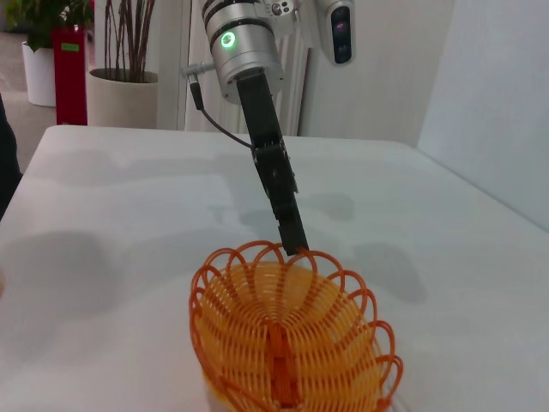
Q: distance camera point (127, 149)
[a] 1497 mm
[b] 6191 mm
[c] 3044 mm
[d] 736 mm
A: [d]
Q: Please estimate how far point (365, 97) lies from point (45, 71).
[a] 4147 mm
[b] 1780 mm
[c] 2717 mm
[d] 6330 mm
A: [c]
Q: Point (45, 71) is further than point (499, 236) by how much?
[a] 2743 mm
[b] 1288 mm
[c] 5839 mm
A: [a]
Q: Is point (134, 262) in excess of 270 mm from the lens?
[a] Yes
[b] No
A: [a]
